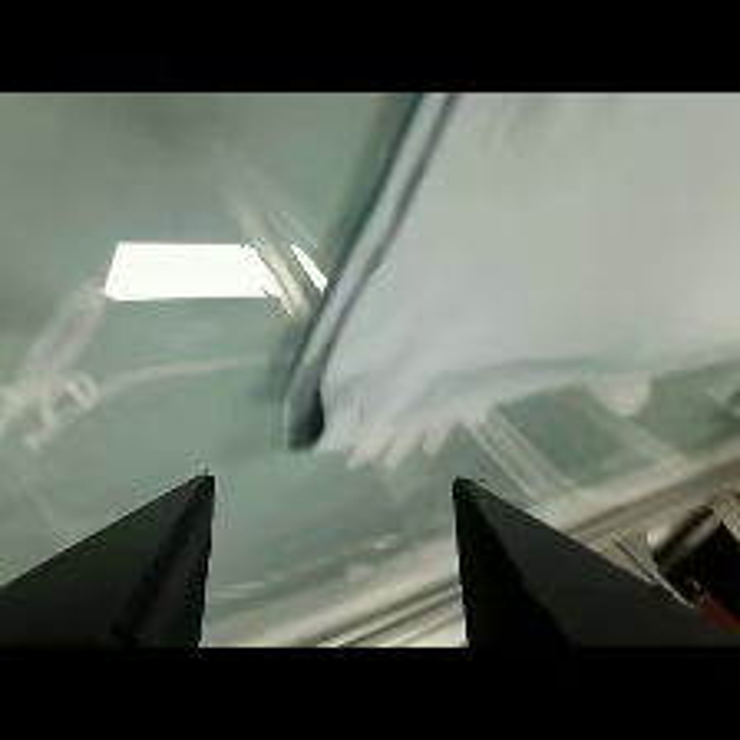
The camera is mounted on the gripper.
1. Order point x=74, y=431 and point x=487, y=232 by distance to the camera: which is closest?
point x=74, y=431
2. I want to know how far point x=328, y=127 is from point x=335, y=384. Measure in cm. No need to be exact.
9 centimetres
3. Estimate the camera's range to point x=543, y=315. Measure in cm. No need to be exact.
28 centimetres
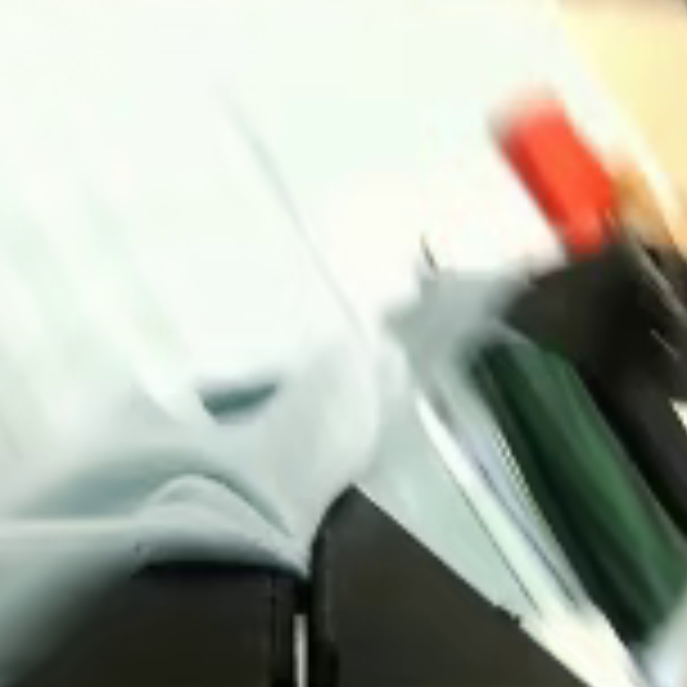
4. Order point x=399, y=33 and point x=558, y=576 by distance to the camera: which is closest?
point x=558, y=576
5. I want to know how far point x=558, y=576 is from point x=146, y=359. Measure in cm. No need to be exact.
46 centimetres
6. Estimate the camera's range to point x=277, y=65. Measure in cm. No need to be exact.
104 centimetres
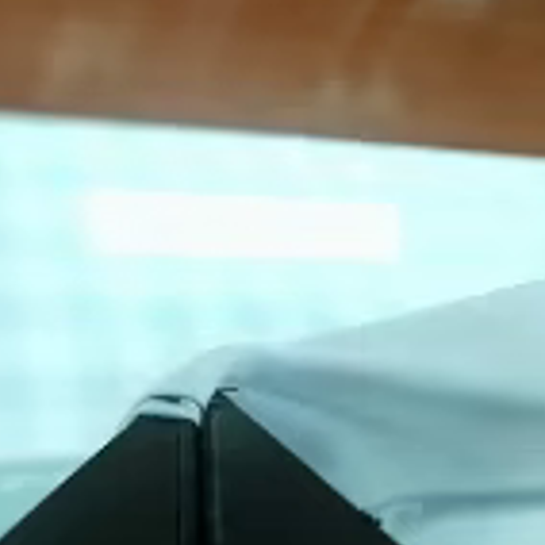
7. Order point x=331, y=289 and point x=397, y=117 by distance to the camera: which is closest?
point x=331, y=289
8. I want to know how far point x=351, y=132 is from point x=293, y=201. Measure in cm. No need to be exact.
15 centimetres
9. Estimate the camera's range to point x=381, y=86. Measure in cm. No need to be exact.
116 centimetres
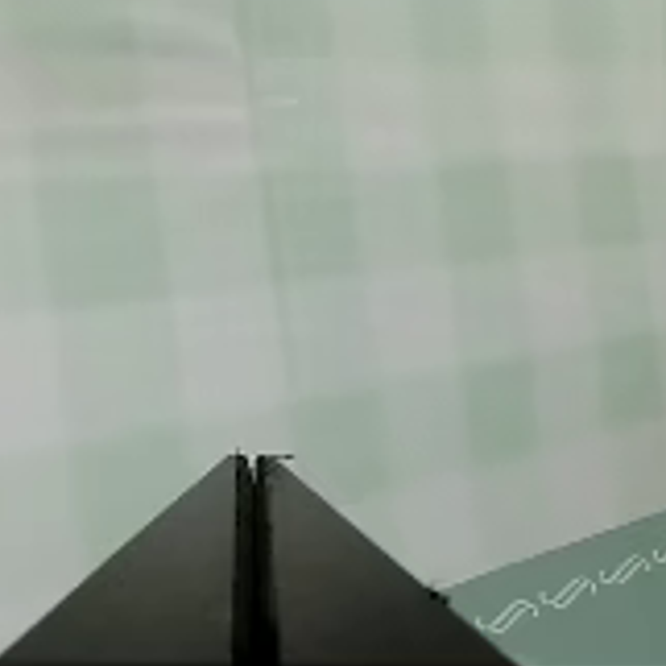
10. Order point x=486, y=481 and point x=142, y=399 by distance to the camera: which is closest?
point x=142, y=399
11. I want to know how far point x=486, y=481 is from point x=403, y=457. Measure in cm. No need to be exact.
4 centimetres
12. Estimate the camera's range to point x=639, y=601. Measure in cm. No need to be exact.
42 centimetres
